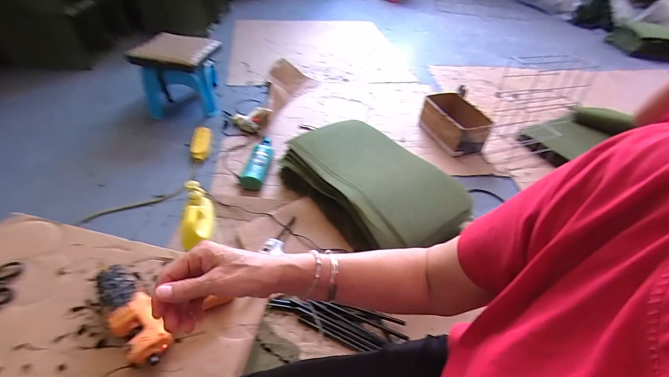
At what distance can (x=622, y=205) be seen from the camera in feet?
0.659

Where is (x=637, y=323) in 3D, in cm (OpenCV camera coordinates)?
(16.9, 7.5, 17.7)

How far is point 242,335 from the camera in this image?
1.482 ft

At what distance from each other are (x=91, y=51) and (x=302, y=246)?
63.95 inches

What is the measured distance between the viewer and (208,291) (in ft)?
1.022

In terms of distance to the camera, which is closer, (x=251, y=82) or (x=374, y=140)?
(x=374, y=140)

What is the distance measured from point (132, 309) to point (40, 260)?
220 millimetres

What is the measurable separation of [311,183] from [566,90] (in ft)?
3.180

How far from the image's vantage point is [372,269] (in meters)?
0.388

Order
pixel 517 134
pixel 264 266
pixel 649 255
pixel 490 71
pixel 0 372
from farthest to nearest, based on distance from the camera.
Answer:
pixel 490 71
pixel 517 134
pixel 0 372
pixel 264 266
pixel 649 255

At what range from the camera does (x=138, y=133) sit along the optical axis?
4.460 ft

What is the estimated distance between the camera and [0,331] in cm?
43.4

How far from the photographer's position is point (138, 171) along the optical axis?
1.165 m

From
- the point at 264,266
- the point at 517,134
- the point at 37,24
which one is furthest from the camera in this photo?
the point at 37,24

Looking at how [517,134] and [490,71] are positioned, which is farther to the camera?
[490,71]

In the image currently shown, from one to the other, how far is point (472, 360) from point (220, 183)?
40.27 inches

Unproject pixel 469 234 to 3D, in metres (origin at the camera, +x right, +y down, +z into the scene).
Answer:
(0.143, 0.049, 0.336)

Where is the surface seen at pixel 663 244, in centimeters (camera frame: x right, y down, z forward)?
(18.4, 3.1, 17.7)

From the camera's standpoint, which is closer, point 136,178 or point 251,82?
point 136,178

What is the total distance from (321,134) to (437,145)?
0.558m

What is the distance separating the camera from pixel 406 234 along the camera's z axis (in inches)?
33.81

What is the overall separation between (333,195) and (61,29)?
1.632 metres

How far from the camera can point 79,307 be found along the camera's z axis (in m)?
0.465
